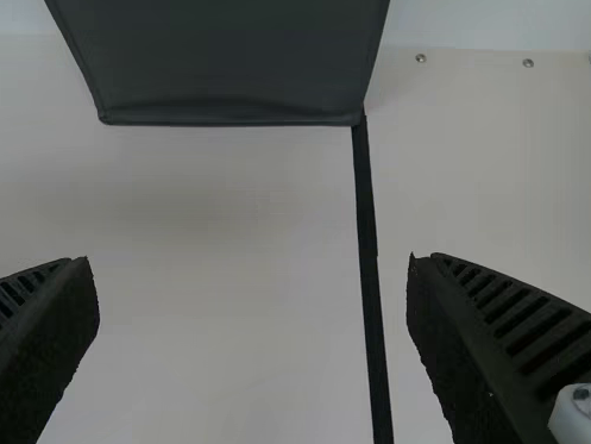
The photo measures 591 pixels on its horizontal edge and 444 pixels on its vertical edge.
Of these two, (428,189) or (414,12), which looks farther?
(414,12)

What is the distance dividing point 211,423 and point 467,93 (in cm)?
47.5

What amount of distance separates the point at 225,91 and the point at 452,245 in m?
0.283

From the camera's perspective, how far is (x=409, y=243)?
482 mm

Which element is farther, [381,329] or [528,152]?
[528,152]

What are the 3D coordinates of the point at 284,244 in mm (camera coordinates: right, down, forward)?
(-11, 23, 472)

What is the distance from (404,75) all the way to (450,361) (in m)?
0.550

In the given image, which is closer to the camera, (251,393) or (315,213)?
(251,393)

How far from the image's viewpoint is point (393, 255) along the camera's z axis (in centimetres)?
47.5

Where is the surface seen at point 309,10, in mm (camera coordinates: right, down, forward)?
(12, -179, 401)

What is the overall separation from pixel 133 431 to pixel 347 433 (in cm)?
18.2

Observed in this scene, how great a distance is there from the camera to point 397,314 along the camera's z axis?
44.7 centimetres

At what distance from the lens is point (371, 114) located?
556 millimetres

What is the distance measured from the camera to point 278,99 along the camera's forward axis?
0.502 m

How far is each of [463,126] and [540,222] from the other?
0.459 ft

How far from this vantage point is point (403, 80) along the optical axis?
0.584m

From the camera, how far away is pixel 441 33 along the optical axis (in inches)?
23.46

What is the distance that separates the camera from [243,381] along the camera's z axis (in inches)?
16.10

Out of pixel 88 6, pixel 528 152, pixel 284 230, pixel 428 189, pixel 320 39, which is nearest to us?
pixel 88 6

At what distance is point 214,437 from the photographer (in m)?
0.386

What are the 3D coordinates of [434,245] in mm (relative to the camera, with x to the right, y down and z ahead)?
(143, 25, 483)

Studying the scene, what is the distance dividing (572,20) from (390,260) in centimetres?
38.8

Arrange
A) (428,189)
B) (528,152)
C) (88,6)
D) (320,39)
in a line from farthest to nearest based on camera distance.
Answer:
1. (528,152)
2. (428,189)
3. (320,39)
4. (88,6)
